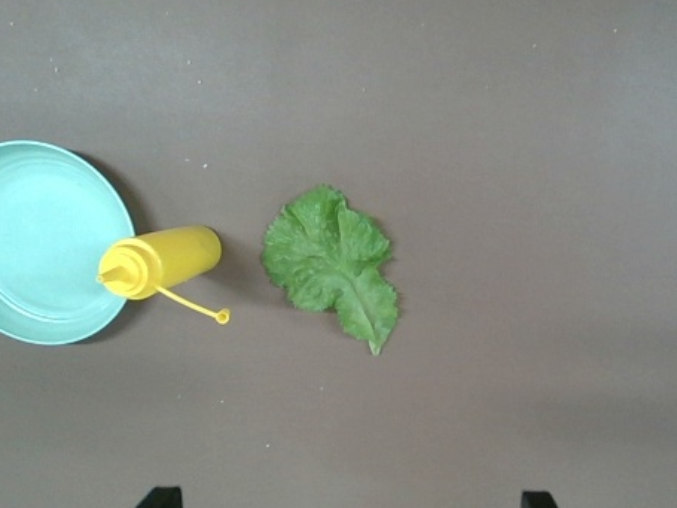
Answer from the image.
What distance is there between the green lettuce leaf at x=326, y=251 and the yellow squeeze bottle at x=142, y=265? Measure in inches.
The distance is about 7.0 in.
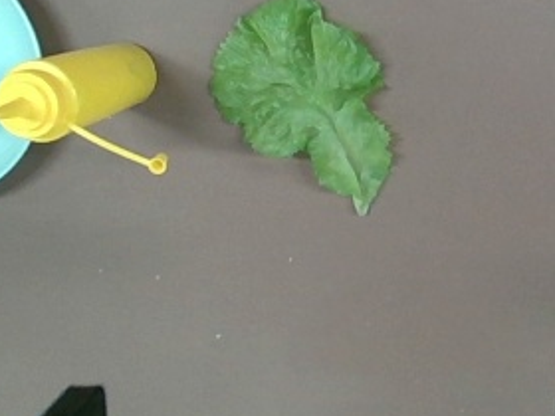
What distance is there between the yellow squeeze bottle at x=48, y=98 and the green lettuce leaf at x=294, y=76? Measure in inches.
The distance is about 7.0 in.
